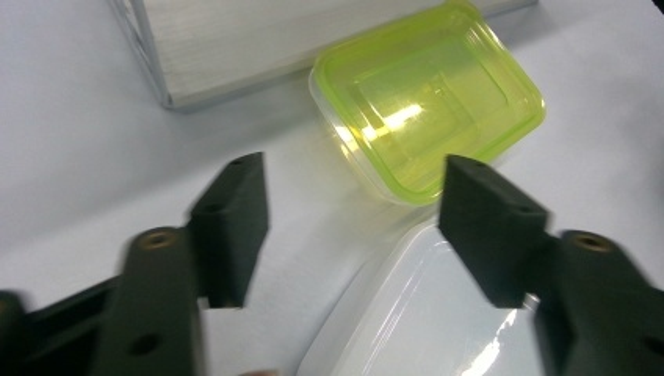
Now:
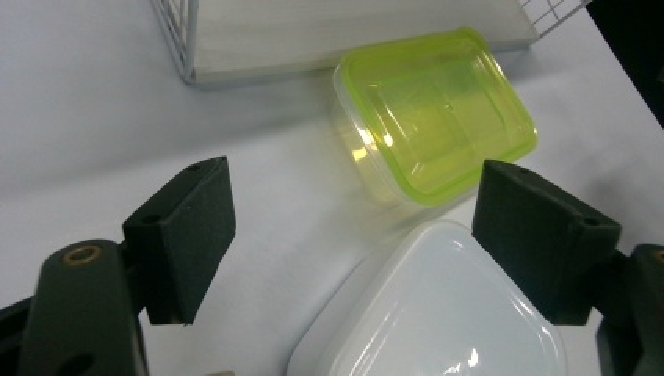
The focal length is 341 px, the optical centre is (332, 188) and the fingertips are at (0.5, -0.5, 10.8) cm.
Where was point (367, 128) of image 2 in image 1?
[348, 129]
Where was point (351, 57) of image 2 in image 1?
[326, 56]
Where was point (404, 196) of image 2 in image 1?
[394, 197]
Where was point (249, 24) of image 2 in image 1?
[221, 36]
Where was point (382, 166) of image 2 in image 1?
[368, 169]
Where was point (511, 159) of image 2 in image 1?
[517, 135]
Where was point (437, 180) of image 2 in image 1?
[433, 174]
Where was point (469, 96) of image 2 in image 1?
[464, 74]
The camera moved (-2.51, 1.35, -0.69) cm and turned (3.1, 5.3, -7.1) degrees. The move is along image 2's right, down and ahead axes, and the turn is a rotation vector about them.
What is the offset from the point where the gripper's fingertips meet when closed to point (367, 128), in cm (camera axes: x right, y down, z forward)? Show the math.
Match in image 1: (348, 129)
Lens distortion: small
Corrected for the turn = (348, 129) rotated by (-3.1, -5.3, 7.1) degrees = (322, 148)
Parallax in x = 322 - 367 = -45 px
Pixels from centre = 322 - 332 = -10 px
Depth = (focal length × move right - pixels from centre × move ahead) / parallax = (341 × (-2.51) - (-10) × (-0.69)) / (-45) = (-855.91 - 6.9) / (-45) = -862.81 / (-45) = 19.2 cm
Right of the camera = (x - centre x) × depth / focal length = (367 - 332) × 19.2 / 341 = 2.0 cm
Down from the camera = (y - centre y) × depth / focal length = (128 - 188) × 19.2 / 341 = -3.4 cm
From the fingertips = (right, down, depth) - fingertips = (2.0, -3.4, 19.2) - (0.5, -0.5, 10.8) = (1.5, -2.9, 8.4) cm
Between the fingers? no
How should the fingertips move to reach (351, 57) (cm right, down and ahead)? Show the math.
Match in image 1: (326, 56)
Lens distortion: small
Corrected for the turn = (326, 56) rotated by (-3.1, -5.3, 7.1) degrees = (310, 75)
Parallax in x = 310 - 351 = -41 px
Pixels from centre = 310 - 332 = -22 px
Depth = (focal length × move right - pixels from centre × move ahead) / parallax = (341 × (-2.51) - (-22) × (-0.69)) / (-41) = (-855.91 - 15.18) / (-41) = -871.09 / (-41) = 21.2 cm
Right of the camera = (x - centre x) × depth / focal length = (351 - 332) × 21.2 / 341 = 1.2 cm
Down from the camera = (y - centre y) × depth / focal length = (57 - 188) × 21.2 / 341 = -8.1 cm
From the fingertips = (right, down, depth) - fingertips = (1.2, -8.1, 21.2) - (0.5, -0.5, 10.8) = (0.7, -7.6, 10.4) cm
Between the fingers? no
